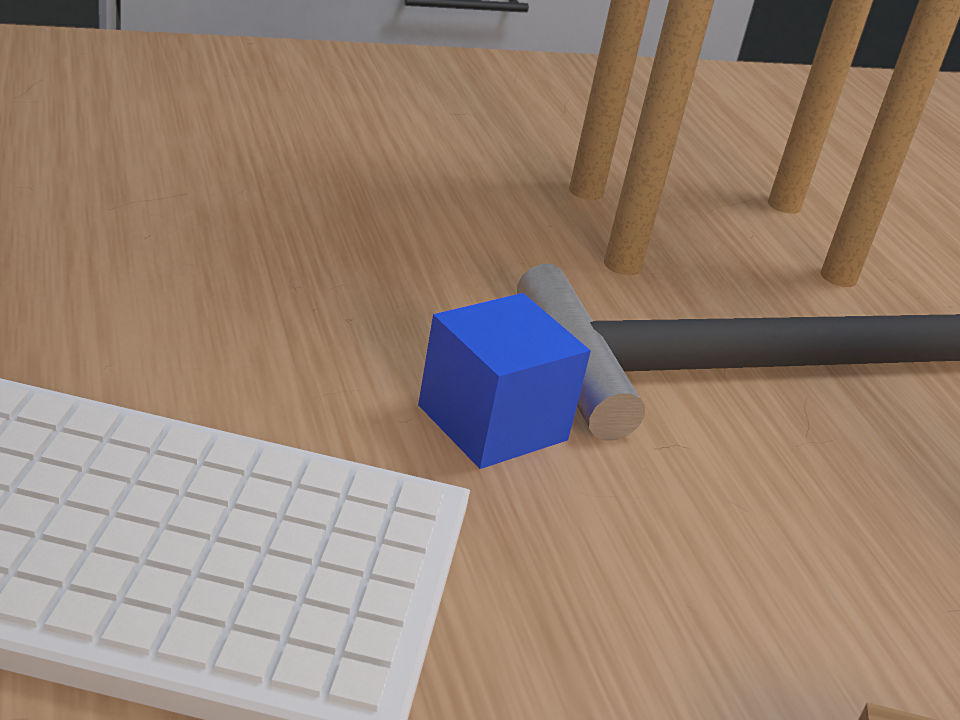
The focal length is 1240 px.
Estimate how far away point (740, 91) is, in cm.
95.9
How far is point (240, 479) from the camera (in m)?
0.474
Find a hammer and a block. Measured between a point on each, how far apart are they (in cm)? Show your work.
Hammer: at (722, 346), depth ≈ 60.6 cm
Block: at (502, 378), depth ≈ 50.3 cm
Gap in the image plane ≈ 11.0 cm
Depth gap = 60.6 − 50.3 = 10.3 cm
Straight-line distance = √(gap in the image plane² + depth gap²) = √(11.0² + 10.3²) = 15.1 cm
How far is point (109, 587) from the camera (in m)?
0.418
